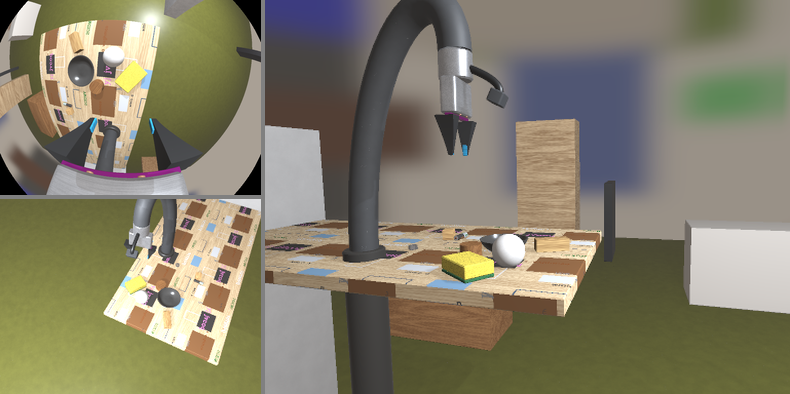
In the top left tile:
- which nearer the cylinder at (97, 86) vs the ball at (113, 56): The ball.
- farther from lens, the battery at (67, 104) or the sponge at (130, 76): The battery.
- the bowl at (81, 70) camera distance: 290 mm.
